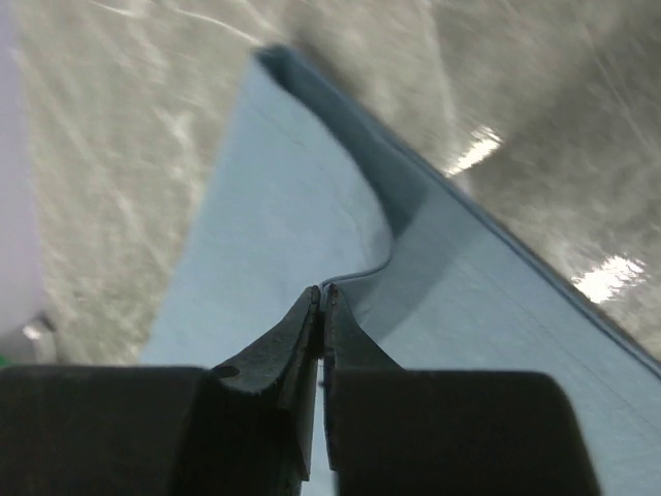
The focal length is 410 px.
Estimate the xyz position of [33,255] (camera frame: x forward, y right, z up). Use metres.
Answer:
(0.526, -0.400, -0.013)

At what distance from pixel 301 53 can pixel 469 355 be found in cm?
15.9

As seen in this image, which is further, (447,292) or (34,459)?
(447,292)

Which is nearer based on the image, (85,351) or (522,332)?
(522,332)

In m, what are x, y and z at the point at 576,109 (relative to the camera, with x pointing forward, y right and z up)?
(0.129, 0.077, 0.044)

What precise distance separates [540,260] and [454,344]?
0.061 meters

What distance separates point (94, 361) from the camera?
591 millimetres

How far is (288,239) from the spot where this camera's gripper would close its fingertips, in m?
0.089

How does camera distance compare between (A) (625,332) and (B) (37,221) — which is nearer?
(A) (625,332)

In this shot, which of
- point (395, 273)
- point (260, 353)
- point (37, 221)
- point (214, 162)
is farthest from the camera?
point (37, 221)

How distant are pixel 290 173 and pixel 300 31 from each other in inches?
2.61

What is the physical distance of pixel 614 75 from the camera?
0.396 feet

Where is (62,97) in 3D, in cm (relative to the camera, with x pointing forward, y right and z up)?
(31.9, -21.9, 11.8)

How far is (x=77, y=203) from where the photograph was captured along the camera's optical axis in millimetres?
387

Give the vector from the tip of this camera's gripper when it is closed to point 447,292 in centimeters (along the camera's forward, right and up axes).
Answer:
(3.6, 5.5, -0.3)

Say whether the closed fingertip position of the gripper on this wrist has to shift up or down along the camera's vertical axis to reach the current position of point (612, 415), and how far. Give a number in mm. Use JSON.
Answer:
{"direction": "down", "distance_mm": 51}

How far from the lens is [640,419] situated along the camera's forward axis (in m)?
0.158

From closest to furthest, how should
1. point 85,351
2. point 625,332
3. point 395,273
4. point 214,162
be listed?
point 625,332, point 395,273, point 214,162, point 85,351

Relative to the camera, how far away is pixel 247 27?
0.189 metres

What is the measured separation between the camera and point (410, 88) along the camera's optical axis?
0.516ft

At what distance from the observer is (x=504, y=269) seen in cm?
16.5

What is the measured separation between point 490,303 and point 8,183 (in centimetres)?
49.0

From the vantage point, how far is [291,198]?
21.8cm

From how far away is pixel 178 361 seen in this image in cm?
40.1

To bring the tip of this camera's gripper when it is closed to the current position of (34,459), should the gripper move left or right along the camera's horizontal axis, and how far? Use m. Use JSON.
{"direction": "left", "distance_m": 0.017}

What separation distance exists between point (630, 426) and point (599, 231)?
85mm
